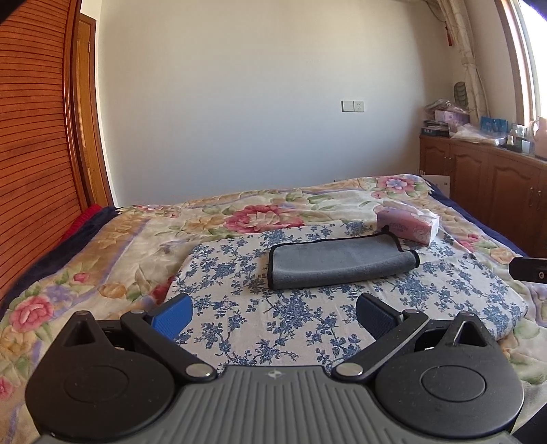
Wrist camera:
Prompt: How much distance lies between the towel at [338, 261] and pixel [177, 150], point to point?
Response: approx. 1.60 meters

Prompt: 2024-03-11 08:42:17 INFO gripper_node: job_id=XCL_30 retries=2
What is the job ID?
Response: The job ID is XCL_30.

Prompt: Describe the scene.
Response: A folded grey cloth with dark edges lies on a white and blue patterned sheet, which is spread over a larger floral cover. A pink item sits nearby, and wooden cabinets stand along the right side of the room. Black gripper parts are visible at the bottom of the view.

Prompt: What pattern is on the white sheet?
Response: The white sheet has a small blue floral pattern.

